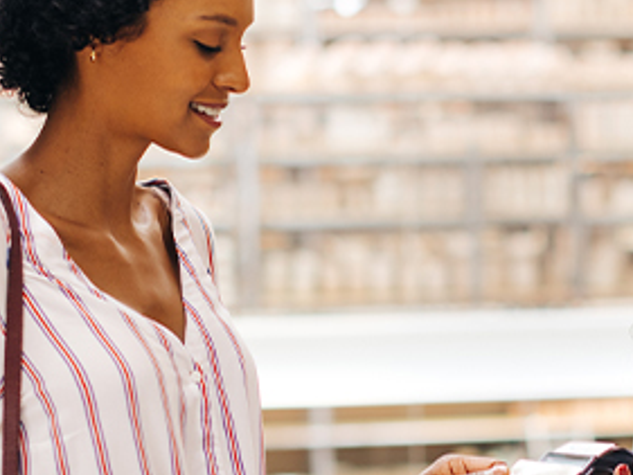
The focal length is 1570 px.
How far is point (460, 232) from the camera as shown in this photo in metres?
6.05

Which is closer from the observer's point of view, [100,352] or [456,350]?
[100,352]

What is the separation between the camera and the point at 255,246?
605 centimetres

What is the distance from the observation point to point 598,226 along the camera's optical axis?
6.06m

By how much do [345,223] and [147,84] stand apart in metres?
4.52

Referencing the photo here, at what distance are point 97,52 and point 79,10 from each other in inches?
1.9

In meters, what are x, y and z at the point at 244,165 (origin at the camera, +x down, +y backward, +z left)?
(-0.27, -6.07, 0.26)

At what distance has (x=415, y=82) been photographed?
6.03 m

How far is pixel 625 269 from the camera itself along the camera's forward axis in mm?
6044

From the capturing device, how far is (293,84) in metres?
6.04

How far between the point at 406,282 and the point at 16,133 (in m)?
1.53

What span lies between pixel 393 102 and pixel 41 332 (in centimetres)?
472

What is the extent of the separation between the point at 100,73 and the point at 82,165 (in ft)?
0.30

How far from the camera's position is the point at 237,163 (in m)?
6.07

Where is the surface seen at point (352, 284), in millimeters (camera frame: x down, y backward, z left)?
(180, -6007, -140)

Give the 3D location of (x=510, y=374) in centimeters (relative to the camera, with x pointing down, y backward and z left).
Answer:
(51, -582, -72)

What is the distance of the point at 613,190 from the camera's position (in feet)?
19.9

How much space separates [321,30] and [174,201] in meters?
4.51

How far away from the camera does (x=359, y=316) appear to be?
5.93 meters
